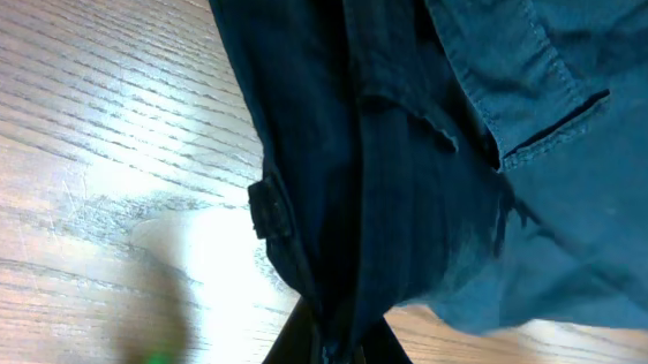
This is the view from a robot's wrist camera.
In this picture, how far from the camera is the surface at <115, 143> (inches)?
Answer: 7.5
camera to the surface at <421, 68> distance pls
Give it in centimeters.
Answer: 19.5
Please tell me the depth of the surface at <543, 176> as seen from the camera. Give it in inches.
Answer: 9.9
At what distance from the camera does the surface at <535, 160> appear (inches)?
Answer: 9.6
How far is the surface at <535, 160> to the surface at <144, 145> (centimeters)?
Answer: 23.7
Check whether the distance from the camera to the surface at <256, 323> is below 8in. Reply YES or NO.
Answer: NO.
